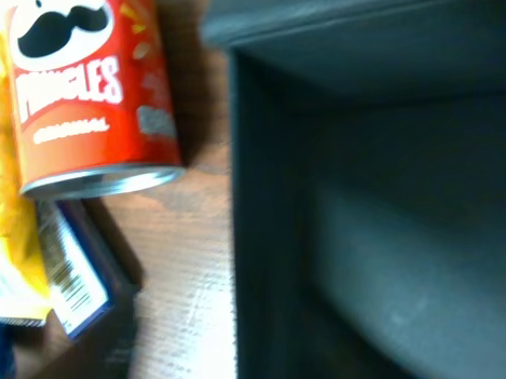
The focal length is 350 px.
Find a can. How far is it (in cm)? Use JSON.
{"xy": [95, 129], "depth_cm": 12.3}
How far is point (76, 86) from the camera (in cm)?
12.2
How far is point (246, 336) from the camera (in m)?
0.087
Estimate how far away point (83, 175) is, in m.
0.123
